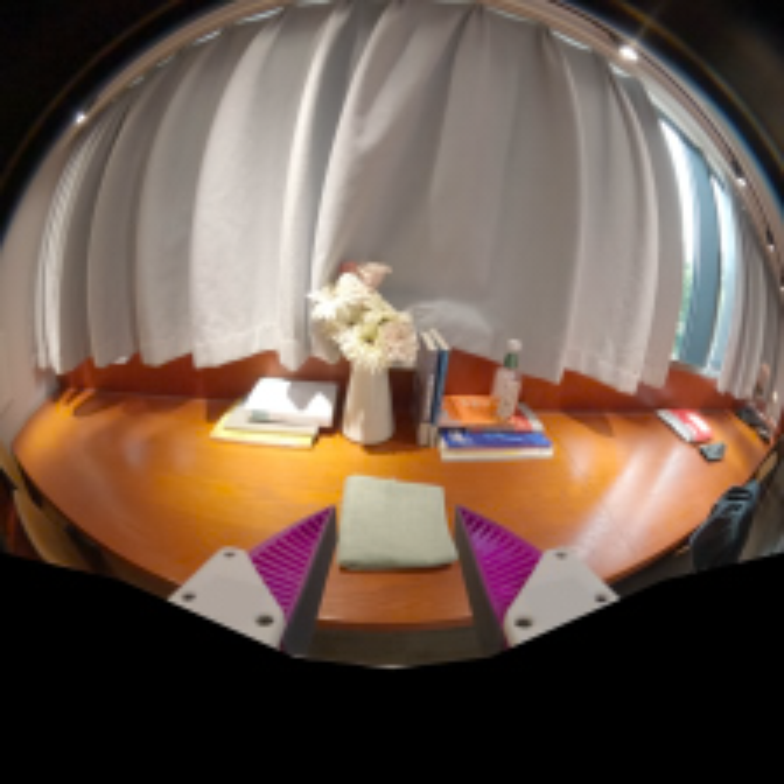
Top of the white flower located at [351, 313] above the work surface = 0.38 m.
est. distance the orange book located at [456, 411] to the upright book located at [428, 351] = 0.20 m.
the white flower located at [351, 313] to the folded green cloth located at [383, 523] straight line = 0.39 m.
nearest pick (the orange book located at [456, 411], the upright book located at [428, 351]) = The upright book.
